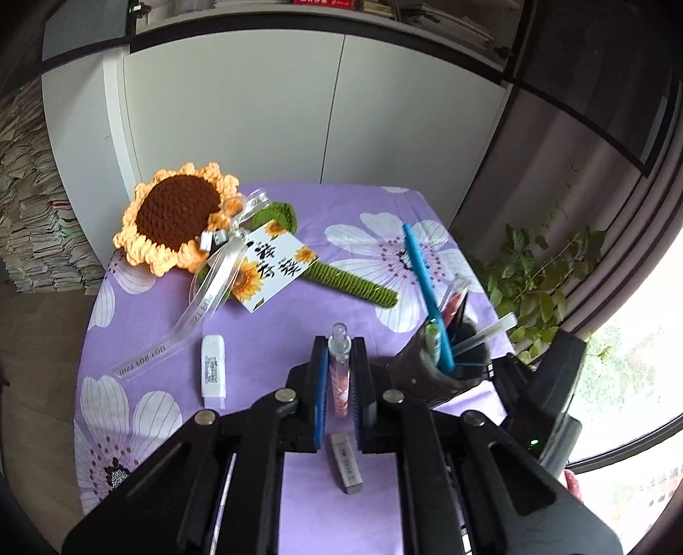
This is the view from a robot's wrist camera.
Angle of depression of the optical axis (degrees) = 49°
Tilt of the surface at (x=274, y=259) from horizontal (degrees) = 7°
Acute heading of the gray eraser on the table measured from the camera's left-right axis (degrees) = 75°
